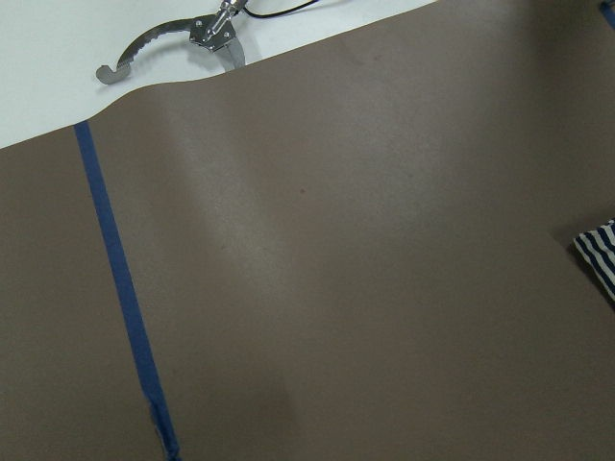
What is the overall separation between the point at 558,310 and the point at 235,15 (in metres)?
0.44

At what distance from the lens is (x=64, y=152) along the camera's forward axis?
306 mm

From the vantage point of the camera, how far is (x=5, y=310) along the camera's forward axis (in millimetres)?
262

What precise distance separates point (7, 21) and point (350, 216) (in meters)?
0.49

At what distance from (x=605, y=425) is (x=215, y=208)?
24.7 cm

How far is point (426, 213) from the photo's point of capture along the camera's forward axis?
0.919 feet

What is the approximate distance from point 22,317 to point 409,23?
33.6cm

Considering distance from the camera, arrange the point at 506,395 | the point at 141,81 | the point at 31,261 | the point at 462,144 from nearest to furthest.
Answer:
the point at 506,395 < the point at 31,261 < the point at 462,144 < the point at 141,81

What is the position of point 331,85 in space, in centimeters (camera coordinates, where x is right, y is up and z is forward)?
(1.7, 10.7, 32.4)

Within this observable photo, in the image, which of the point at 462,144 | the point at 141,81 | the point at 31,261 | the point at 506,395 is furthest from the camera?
the point at 141,81

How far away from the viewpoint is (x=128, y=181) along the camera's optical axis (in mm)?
295

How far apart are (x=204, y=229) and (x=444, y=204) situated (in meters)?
0.15

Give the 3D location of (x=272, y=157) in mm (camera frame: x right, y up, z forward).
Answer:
(-24, 51, 301)

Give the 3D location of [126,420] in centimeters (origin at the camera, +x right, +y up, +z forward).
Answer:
(-9.6, -9.9, 23.5)

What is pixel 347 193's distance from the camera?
0.943 ft

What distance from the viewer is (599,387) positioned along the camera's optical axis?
0.23 meters

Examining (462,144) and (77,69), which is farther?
(77,69)

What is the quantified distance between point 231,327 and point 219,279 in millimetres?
31

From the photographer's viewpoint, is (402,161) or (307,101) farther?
(307,101)

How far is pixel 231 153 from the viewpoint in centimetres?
30.2

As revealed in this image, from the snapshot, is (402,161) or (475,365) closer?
(475,365)

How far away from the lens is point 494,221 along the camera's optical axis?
0.28 m

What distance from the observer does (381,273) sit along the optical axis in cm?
26.5
